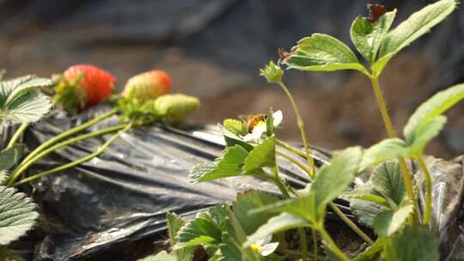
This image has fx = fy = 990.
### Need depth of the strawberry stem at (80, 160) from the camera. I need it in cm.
70.9

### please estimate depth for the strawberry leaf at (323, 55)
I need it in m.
0.523

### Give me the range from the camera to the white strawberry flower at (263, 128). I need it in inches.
20.9

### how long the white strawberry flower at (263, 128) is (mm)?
25

